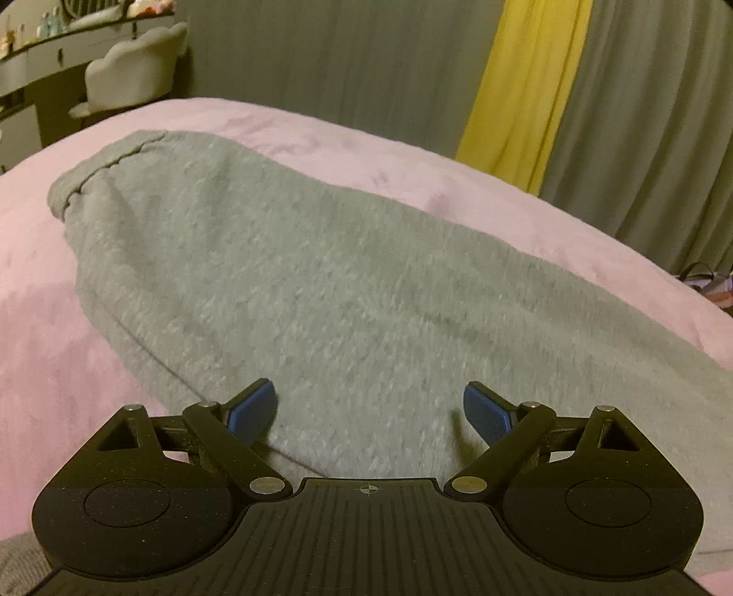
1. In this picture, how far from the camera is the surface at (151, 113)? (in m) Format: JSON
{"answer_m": 0.427}
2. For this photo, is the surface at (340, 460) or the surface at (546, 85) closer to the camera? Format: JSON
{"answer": "surface at (340, 460)"}
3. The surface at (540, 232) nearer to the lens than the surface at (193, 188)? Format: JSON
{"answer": false}
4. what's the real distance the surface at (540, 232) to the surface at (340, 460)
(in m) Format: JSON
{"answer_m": 0.316}
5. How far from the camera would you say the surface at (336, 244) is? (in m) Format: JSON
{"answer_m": 0.241}
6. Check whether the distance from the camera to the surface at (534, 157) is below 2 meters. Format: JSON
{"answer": true}
